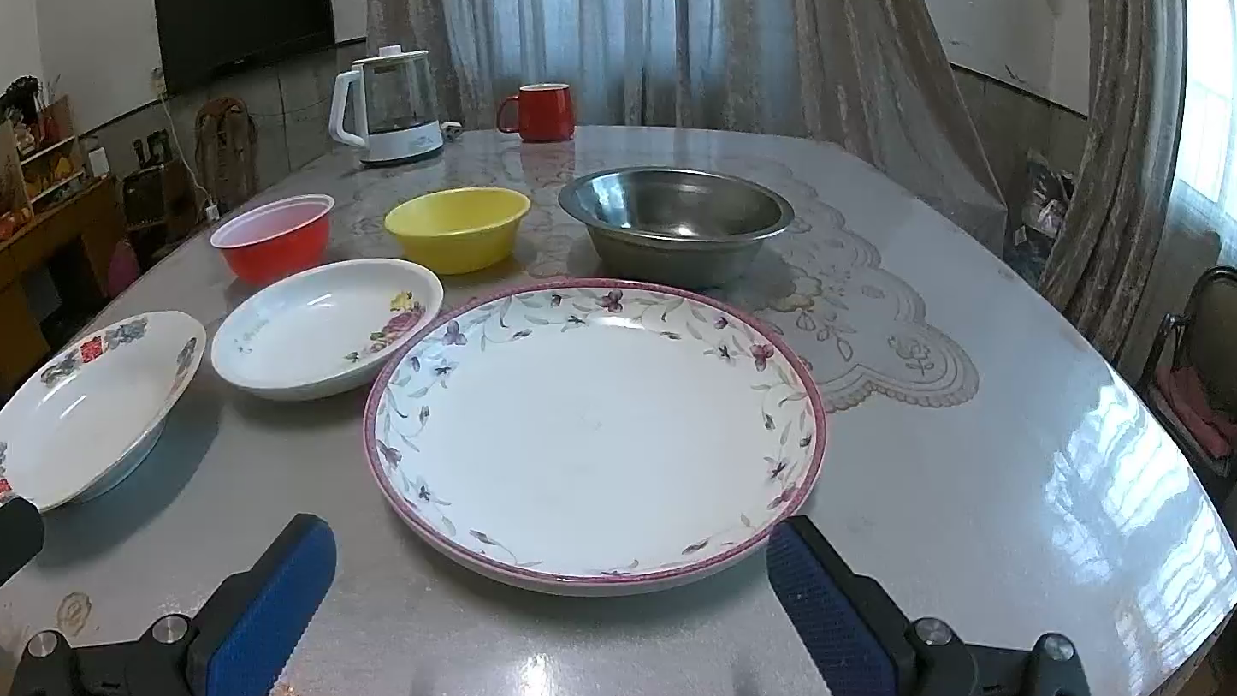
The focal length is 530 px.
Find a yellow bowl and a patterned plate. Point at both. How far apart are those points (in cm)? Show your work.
Yellow bowl: pixel (444, 248), depth ≈ 36.9 cm
Patterned plate: pixel (568, 437), depth ≈ 23.8 cm
Gap in the image plane ≈ 14.4 cm
Depth gap = 36.9 − 23.8 = 13.1 cm
Straight-line distance = √(gap in the image plane² + depth gap²) = √(14.4² + 13.1²) = 19.5 cm
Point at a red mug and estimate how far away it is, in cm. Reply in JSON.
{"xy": [544, 105], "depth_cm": 73.4}
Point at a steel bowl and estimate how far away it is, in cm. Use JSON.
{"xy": [715, 213], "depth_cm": 41.6}
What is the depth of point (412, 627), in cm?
16.6
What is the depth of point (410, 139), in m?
0.698
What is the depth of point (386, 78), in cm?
65.6
